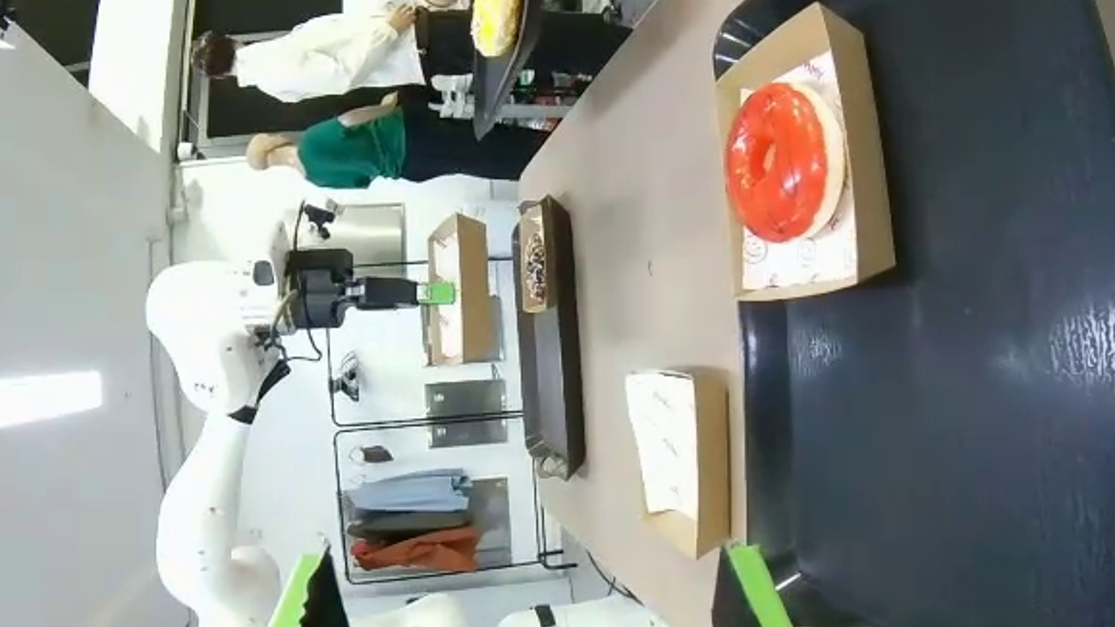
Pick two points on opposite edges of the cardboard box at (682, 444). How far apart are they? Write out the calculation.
Real size ≈ 15.4 cm
Opposite edges: (674, 370), (695, 558)
Size in pixels = √((695 - 674)² + (558 - 370)²) = 189 px
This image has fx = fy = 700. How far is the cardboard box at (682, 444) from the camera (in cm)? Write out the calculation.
Depth = focal length · real size / size in pixels = 700 · 15.4 / 189 = 57.0 cm
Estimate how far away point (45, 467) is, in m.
2.461
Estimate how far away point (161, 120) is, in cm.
372.4
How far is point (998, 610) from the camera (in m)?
0.245
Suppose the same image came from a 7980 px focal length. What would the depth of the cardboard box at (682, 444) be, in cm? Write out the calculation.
Depth = focal length · real size / size in pixels = 7980 · 15.4 / 189 = 650.2 cm
